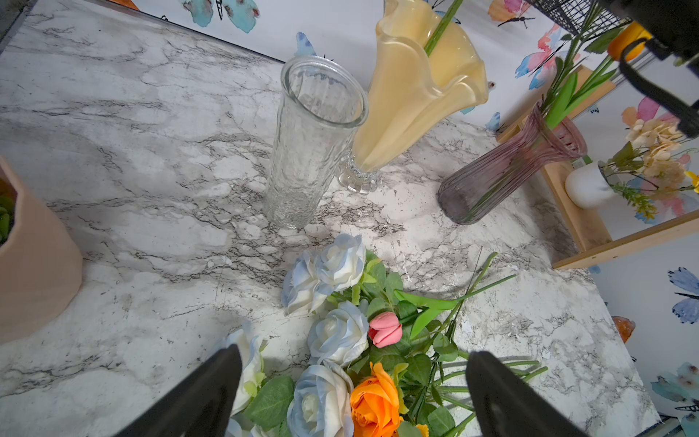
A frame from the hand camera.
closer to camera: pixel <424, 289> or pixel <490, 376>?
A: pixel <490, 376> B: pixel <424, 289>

A: pixel <490, 376>

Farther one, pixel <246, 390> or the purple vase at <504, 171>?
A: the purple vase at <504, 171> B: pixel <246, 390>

A: the purple vase at <504, 171>

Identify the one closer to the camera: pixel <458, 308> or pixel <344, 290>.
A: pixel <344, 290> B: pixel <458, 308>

A: pixel <344, 290>

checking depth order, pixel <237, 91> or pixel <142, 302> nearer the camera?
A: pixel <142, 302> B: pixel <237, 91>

A: pixel <142, 302>

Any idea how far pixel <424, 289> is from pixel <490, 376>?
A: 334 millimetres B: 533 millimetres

A: 334 millimetres

